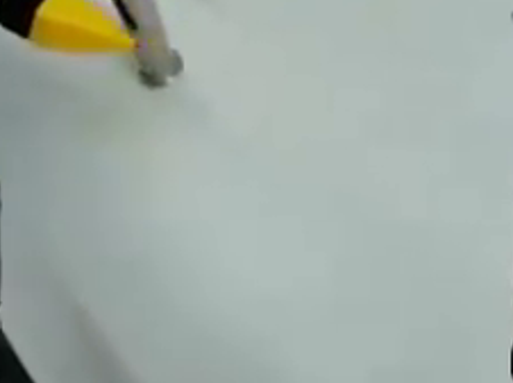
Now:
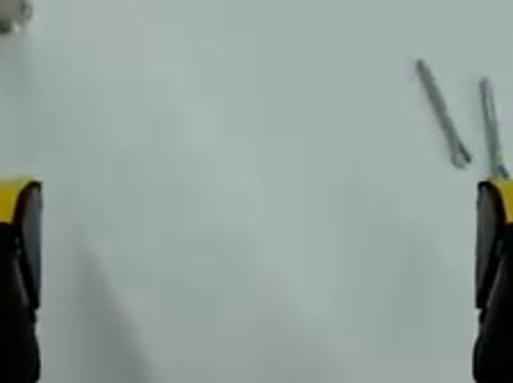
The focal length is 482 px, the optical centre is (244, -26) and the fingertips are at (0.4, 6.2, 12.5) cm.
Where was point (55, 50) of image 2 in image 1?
[220, 86]
